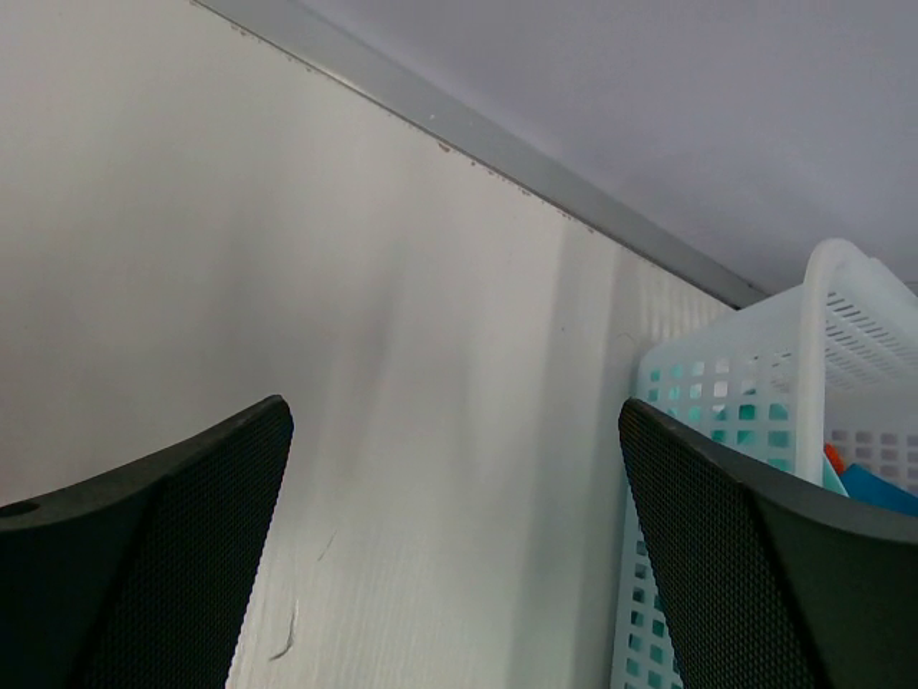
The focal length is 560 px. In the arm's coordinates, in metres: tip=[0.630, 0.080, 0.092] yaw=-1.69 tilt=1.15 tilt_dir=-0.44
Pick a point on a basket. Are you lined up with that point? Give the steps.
Basket: pixel (811, 366)
Where the gripper would land, going straight down: (342, 418)
Error right in the image ≈ 0.131 m
Error up in the image ≈ 0.020 m
Image right, in the arm's axes = (cos(yaw), sin(yaw)) = (cos(-1.69), sin(-1.69)) = (-0.119, -0.993)
Image up, in the arm's axes = (-sin(yaw), cos(yaw)) = (0.993, -0.119)
Move = error right × image right + error up × image up = 0.131 × (-0.119, -0.993) + 0.020 × (0.993, -0.119) = (0.004, -0.132) m
Goal = tip + move = (0.630, 0.080) + (0.004, -0.132) = (0.634, -0.052) m
Length of the move = √(0.004² + (-0.132)²) = 0.132 m
Lined up (within 0.02 m)? 0.132 ≥ 0.02, so no
